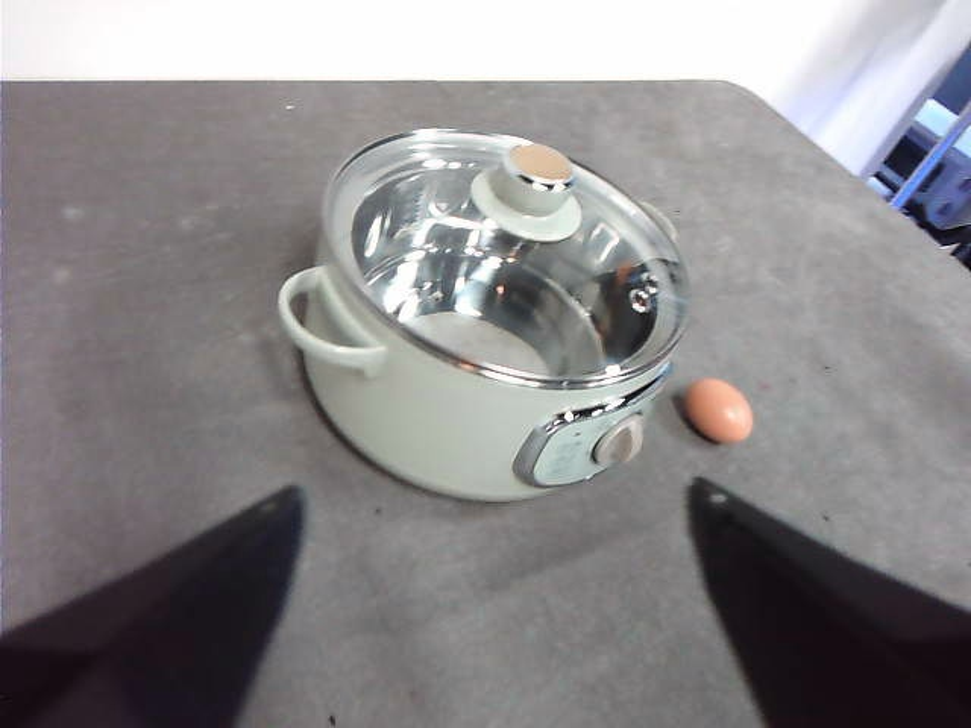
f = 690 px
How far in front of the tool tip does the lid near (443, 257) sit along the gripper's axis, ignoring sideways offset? Something like 39.3cm.
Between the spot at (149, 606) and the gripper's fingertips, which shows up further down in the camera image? In the camera image, the spot at (149, 606) appears further down.
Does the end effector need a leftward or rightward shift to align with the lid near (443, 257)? From what I can see, left.
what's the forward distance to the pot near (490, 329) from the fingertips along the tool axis About 41.7cm.
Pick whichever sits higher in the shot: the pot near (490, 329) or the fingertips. The pot near (490, 329) is higher in the shot.
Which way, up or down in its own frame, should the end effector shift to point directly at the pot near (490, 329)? The gripper should go down.
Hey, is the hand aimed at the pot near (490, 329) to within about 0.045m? No.
